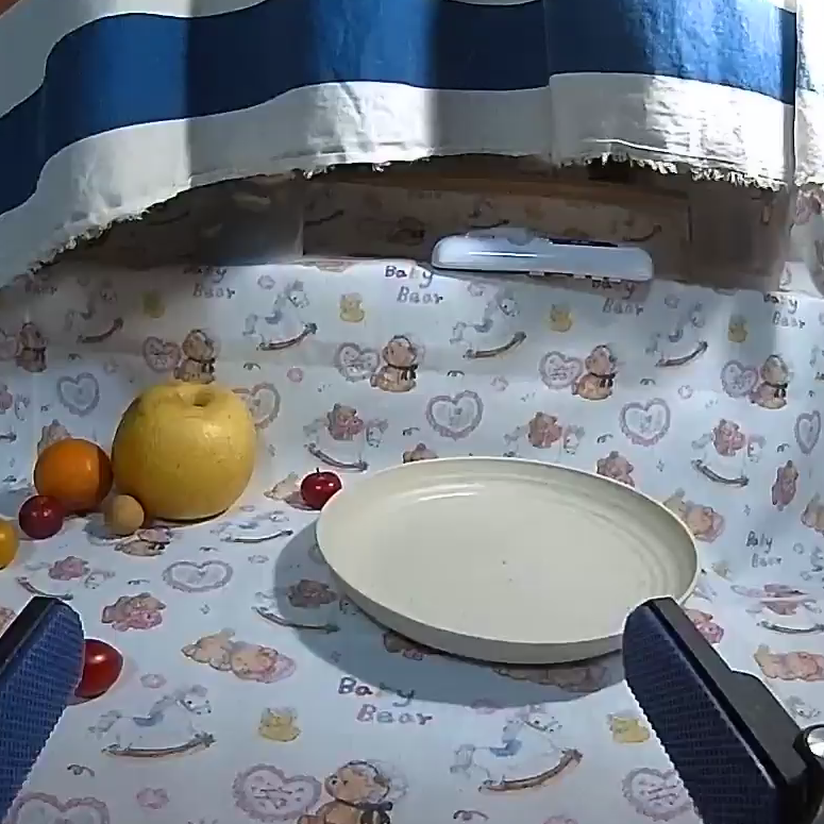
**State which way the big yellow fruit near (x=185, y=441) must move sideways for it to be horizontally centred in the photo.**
right

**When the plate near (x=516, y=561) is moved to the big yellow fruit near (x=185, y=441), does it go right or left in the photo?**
left

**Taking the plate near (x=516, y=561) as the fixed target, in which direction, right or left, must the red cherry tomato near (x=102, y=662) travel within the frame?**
right

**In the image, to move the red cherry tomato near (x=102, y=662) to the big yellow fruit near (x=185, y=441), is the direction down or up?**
up

